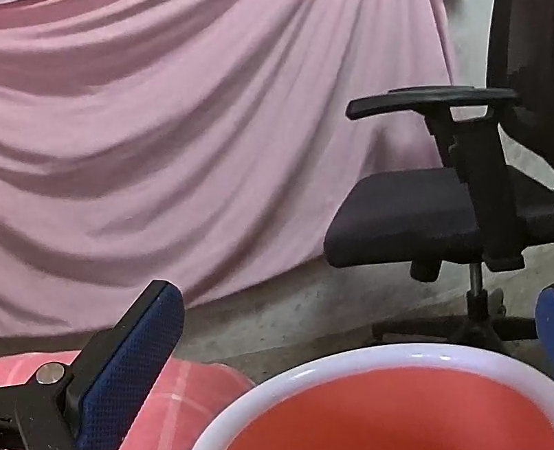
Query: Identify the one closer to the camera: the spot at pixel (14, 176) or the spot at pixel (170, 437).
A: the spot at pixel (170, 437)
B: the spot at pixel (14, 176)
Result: A
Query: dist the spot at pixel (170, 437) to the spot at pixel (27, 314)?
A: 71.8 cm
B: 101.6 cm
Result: B
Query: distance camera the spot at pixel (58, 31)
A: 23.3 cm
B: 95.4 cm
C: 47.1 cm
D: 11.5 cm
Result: B
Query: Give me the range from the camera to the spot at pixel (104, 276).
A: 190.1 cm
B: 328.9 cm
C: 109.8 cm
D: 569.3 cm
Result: C
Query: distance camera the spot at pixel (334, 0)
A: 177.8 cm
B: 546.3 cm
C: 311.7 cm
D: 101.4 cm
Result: D
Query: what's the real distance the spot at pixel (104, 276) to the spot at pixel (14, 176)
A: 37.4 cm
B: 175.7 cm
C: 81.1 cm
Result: A
